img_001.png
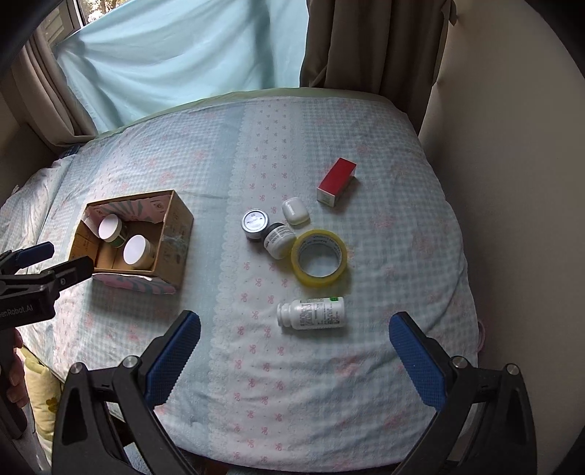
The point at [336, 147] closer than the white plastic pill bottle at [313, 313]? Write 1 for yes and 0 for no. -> 0
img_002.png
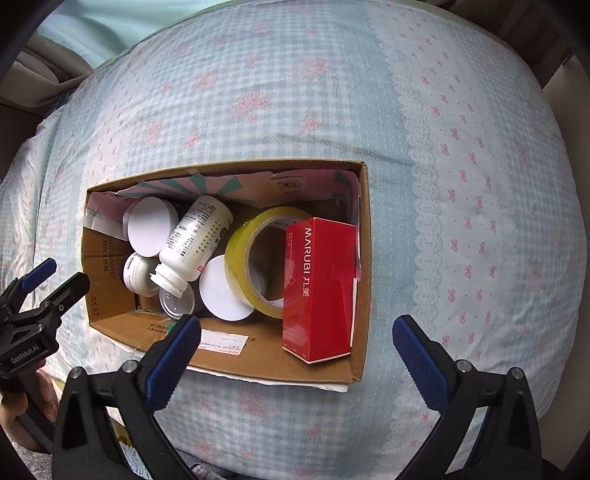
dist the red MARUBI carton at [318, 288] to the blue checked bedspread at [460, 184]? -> 235 millimeters.
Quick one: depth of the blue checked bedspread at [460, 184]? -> 222 millimeters.
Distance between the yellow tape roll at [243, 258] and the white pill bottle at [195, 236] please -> 67 millimeters.
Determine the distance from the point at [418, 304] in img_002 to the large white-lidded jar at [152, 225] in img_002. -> 321 millimeters.
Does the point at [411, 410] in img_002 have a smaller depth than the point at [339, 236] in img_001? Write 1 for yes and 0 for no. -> 1
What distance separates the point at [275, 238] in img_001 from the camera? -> 382 millimeters.
